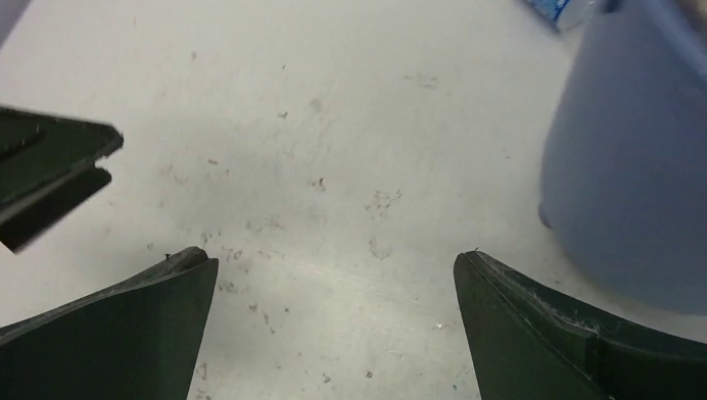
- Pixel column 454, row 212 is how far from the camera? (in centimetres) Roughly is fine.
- Somewhere near 42 centimetres.
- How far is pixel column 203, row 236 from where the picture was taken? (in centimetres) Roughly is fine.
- Its depth is about 45 centimetres.
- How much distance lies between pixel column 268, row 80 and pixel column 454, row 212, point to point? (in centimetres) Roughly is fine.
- Roughly 26 centimetres in a straight line.
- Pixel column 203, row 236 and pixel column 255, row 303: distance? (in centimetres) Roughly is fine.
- About 9 centimetres, straight-line.
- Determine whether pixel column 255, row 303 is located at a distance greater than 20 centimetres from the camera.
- yes
